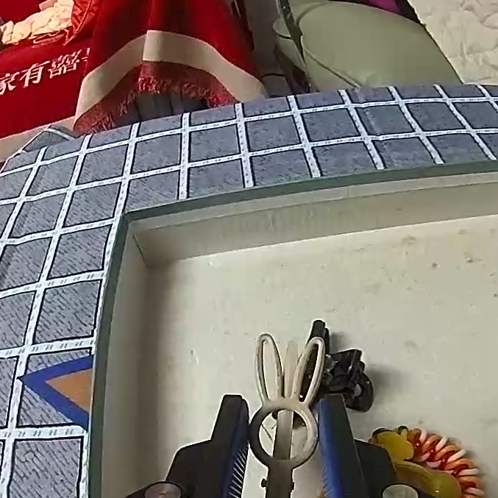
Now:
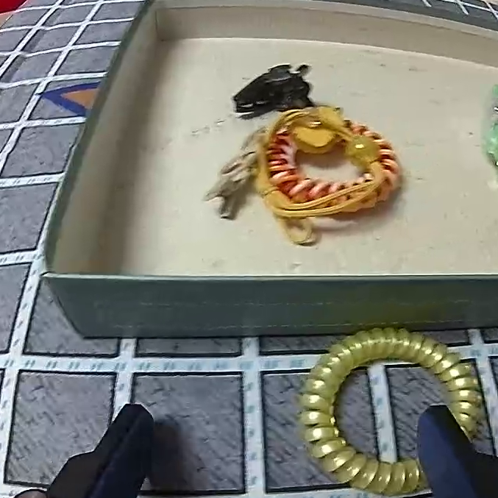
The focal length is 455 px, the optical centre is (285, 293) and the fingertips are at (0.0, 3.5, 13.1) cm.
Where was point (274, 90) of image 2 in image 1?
[310, 390]
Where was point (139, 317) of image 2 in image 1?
out of view
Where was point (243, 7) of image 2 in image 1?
[246, 214]
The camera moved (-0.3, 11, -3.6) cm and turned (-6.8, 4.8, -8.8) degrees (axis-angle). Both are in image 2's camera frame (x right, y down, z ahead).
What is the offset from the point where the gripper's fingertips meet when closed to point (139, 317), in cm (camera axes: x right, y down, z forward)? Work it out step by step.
Same point in image 1: out of view, so can't triangulate
Depth by eye ≈ 12.9 cm
Right of the camera ≈ -4.3 cm
Down from the camera ≈ 0.7 cm
From the fingertips = (right, down, depth) − fingertips = (-4.3, 0.7, 12.9) − (0.0, 3.5, 13.1) = (-4.3, -2.8, -0.2) cm
If I closed now, would that point be between the fingertips? no
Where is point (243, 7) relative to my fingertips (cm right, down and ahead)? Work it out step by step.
Same point in image 1: (246, 214)
Lens distortion: too large to triangulate
Depth by eye ≈ 23.7 cm
Right of the camera ≈ -2.5 cm
Down from the camera ≈ -17.4 cm
From the fingertips = (right, down, depth) − fingertips = (-2.5, -17.4, 23.7) − (0.0, 3.5, 13.1) = (-2.5, -20.9, 10.6) cm
If I closed now, would that point be between the fingertips? no
